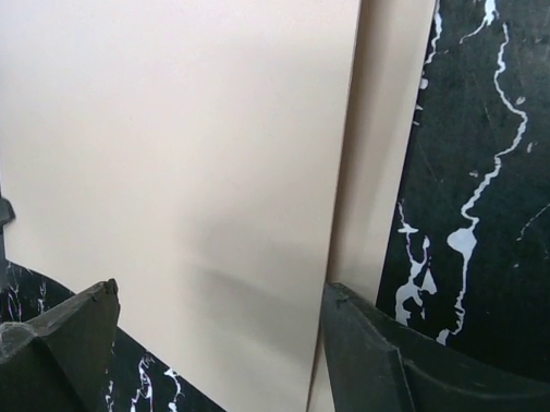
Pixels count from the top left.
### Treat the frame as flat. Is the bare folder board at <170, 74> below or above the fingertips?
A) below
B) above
B

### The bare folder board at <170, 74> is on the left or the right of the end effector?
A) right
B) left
B

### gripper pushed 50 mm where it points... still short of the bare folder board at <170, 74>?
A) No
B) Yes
B

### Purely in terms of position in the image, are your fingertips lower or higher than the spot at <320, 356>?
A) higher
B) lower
A

